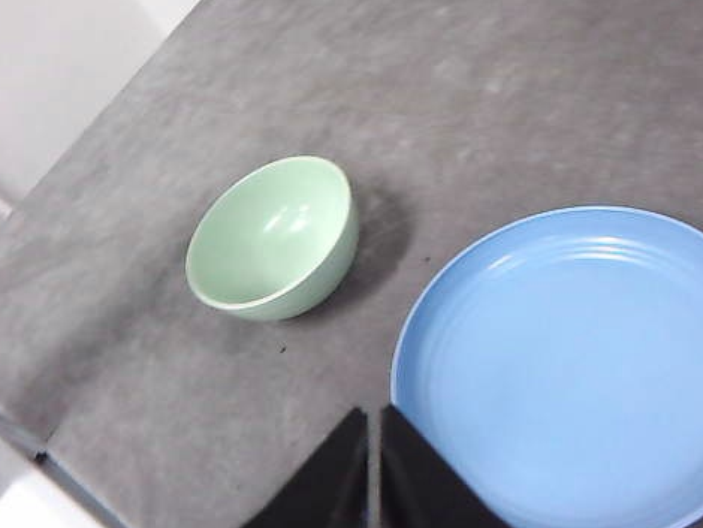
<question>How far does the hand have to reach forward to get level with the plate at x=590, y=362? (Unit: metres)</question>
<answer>The approach depth from the fingertips to the plate at x=590, y=362 is about 0.222 m.</answer>
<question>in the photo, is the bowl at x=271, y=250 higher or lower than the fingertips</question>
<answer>In the photo, the bowl at x=271, y=250 appears higher than the fingertips.</answer>
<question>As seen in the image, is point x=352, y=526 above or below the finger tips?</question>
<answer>Point x=352, y=526 appears below the finger tips in the image.</answer>
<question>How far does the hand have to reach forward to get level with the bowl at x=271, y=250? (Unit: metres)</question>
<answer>The approach depth from the fingertips to the bowl at x=271, y=250 is about 0.408 m.</answer>
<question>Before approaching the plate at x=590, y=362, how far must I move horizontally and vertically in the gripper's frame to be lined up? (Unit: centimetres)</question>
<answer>The in-plane displacement from the gripper axis to the plate at x=590, y=362 amounts to 12.0 cm to the right and 11.1 cm down.</answer>
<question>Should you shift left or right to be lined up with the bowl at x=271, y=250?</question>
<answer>Relative to the end effector, the bowl at x=271, y=250 falls on the left.</answer>
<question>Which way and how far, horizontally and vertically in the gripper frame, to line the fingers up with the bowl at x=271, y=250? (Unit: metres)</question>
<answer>In the gripper frame, pointing the fingers straight at the bowl at x=271, y=250 calls for a shift of 0.080 m to the left and 0.112 m down.</answer>
